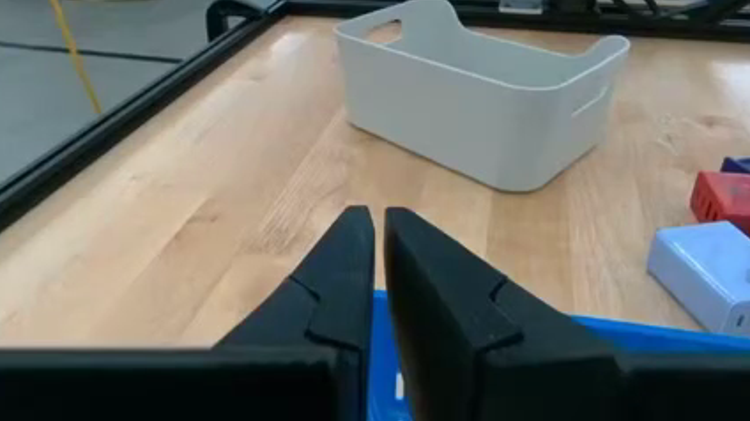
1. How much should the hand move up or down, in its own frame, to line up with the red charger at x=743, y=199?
down 10.0 cm
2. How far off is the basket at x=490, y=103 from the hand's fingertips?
29.0 cm
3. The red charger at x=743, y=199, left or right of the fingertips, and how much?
right 24.0 cm
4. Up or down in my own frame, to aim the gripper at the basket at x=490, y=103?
down
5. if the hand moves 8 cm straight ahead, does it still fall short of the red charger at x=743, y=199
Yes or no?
yes
